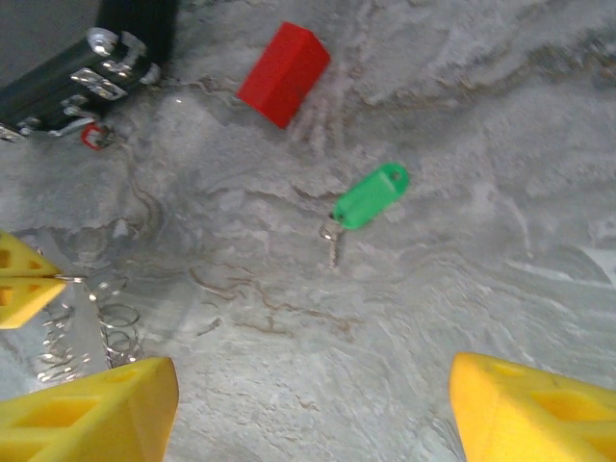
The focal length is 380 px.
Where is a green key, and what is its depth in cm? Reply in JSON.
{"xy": [381, 188], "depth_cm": 21.5}
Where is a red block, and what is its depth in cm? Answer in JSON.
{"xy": [294, 62], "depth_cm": 24.1}
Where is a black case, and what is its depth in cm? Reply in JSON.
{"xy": [67, 91], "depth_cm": 36.5}
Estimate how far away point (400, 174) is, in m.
0.213
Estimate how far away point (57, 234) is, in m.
0.401
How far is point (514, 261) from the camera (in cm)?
17.5
